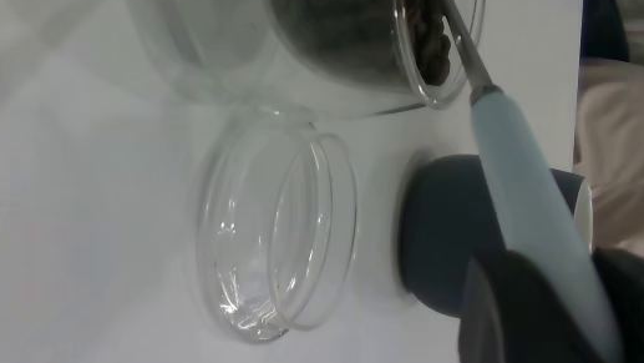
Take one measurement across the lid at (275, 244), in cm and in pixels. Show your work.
Real size ≈ 8.9 cm
Edge pixels: (266, 340), (288, 124)
Apparent size = √((288 - 266)² + (340 - 124)²) = 217 px
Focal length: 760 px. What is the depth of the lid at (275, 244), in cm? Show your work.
Depth = focal length × real size / apparent size = 760 × 8.9 / 217 = 31.2 cm
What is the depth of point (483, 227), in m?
0.402
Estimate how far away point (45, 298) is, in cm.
20.7
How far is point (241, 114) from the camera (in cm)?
28.3
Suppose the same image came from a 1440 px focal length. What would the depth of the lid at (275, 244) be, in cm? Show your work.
Depth = focal length × real size / apparent size = 1440 × 8.9 / 217 = 59.1 cm
